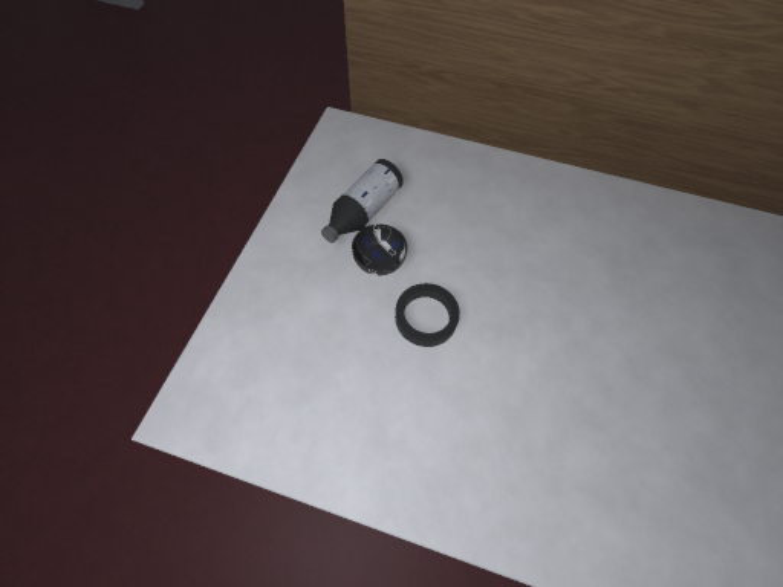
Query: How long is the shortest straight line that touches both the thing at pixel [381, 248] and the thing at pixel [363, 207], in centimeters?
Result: 1.0 cm.
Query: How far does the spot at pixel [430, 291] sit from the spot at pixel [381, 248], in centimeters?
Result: 13.0 cm.
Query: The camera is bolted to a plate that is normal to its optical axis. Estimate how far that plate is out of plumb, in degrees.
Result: 62°.
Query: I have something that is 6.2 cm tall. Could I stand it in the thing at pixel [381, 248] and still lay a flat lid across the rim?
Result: No.
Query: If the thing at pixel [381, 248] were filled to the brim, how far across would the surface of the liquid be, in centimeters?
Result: 9.1 cm.
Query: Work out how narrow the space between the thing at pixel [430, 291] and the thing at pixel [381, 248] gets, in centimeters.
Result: 3.9 cm.
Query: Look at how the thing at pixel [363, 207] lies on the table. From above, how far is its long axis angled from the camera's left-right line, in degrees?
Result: 54°.
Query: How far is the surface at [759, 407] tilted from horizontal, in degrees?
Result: 0°.
